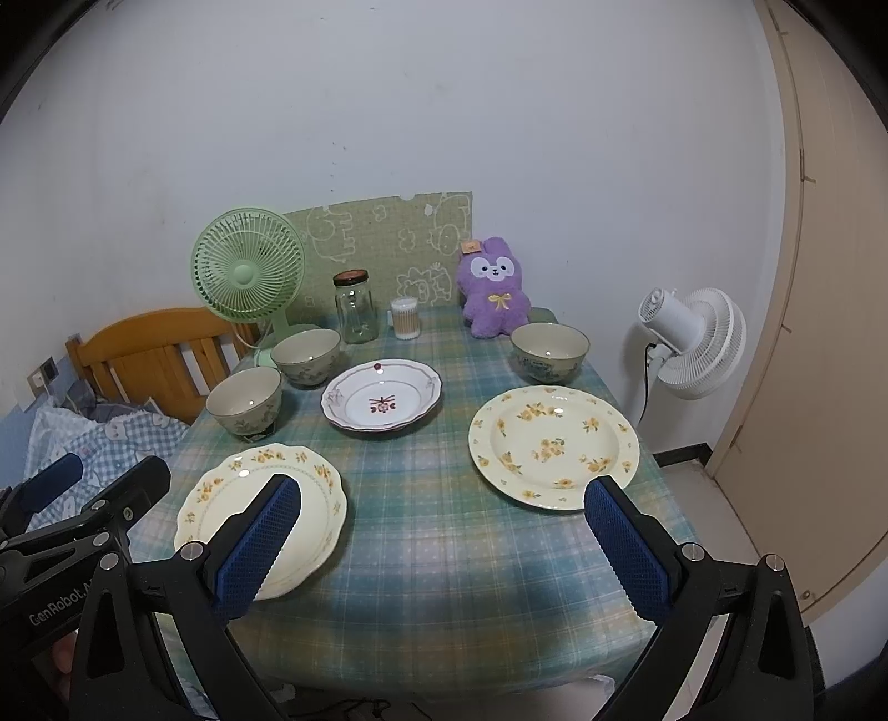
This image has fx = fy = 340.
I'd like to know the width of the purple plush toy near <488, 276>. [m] I'd put it at 0.119 metres.
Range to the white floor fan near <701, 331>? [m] Around 0.609 metres.
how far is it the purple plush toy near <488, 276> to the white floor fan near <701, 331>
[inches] Somewhere around 20.0 inches.
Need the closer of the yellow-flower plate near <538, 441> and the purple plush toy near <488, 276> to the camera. The yellow-flower plate is nearer the lens.
